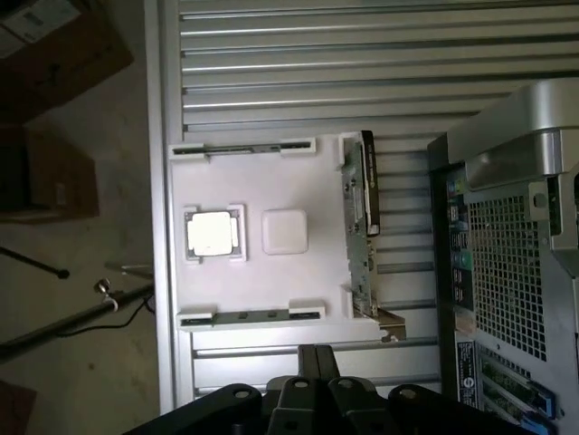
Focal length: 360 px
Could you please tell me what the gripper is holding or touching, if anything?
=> Nothing visible
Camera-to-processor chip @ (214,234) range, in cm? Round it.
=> 36 cm
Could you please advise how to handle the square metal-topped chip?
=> Please hold it gently by its edges and avoid touching its contacts.
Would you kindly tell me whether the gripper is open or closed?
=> The gripper appears to be closed, with its fingers together.
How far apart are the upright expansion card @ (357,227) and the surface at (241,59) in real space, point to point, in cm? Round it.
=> 22 cm
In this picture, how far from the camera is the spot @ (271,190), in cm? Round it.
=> 37 cm
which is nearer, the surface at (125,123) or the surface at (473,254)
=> the surface at (473,254)
